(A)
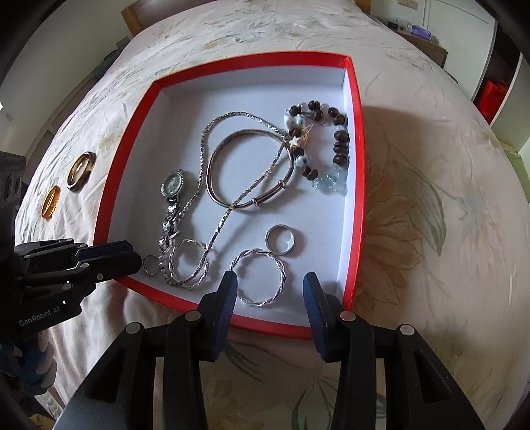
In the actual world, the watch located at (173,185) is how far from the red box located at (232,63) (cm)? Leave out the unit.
12.9

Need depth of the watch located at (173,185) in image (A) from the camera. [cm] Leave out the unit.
15.6

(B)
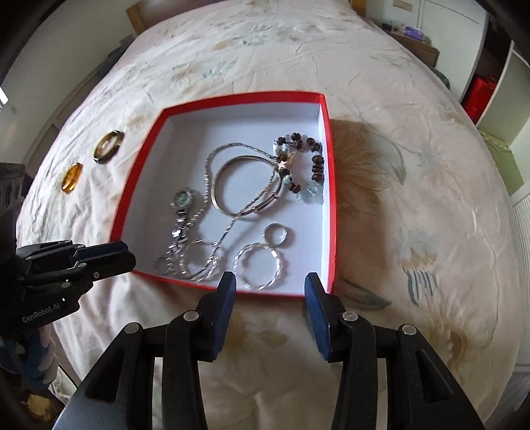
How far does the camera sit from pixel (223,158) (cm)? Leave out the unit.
21.7

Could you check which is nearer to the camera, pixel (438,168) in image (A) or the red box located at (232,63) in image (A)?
pixel (438,168) in image (A)

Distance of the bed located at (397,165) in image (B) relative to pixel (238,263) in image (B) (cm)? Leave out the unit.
18.5

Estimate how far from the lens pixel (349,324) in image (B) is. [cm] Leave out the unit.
7.0

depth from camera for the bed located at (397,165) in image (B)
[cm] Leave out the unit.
17.7

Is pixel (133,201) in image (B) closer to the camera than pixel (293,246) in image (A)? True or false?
false

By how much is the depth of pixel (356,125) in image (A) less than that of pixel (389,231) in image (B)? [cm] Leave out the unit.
4.7

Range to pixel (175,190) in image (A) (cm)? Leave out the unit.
15.4

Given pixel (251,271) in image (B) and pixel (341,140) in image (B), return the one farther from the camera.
pixel (341,140) in image (B)

